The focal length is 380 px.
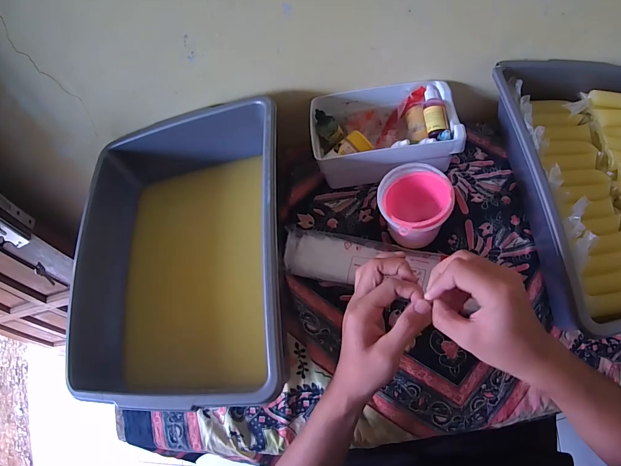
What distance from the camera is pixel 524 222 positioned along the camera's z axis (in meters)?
0.455

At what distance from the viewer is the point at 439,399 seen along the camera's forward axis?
0.394 metres

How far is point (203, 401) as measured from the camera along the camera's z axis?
13.22 inches

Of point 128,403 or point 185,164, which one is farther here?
point 185,164

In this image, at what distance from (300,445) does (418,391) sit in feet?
0.516

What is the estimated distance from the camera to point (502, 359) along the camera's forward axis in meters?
0.263

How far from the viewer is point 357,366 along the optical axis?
0.307 m

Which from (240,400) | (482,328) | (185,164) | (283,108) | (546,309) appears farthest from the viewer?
(185,164)

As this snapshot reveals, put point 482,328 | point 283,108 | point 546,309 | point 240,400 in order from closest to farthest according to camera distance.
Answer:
point 482,328 → point 240,400 → point 546,309 → point 283,108

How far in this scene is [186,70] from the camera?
1.469ft

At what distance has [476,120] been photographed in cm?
54.1

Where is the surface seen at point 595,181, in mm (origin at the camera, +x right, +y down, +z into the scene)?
(384, -78, 402)

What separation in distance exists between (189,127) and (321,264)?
0.915 ft

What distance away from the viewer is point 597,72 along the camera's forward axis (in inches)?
16.49

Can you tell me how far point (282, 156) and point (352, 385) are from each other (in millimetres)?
371

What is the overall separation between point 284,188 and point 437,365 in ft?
1.067

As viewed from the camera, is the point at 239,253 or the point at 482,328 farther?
the point at 239,253

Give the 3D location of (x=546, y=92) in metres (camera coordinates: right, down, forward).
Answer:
(0.343, -0.221, 0.455)

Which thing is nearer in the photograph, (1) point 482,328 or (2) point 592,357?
(1) point 482,328

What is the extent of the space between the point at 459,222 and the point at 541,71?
0.861ft

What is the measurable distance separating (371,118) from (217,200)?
266 millimetres

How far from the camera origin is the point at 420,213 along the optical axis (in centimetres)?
44.2

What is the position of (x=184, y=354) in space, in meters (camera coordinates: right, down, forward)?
(-0.175, 0.158, 0.465)
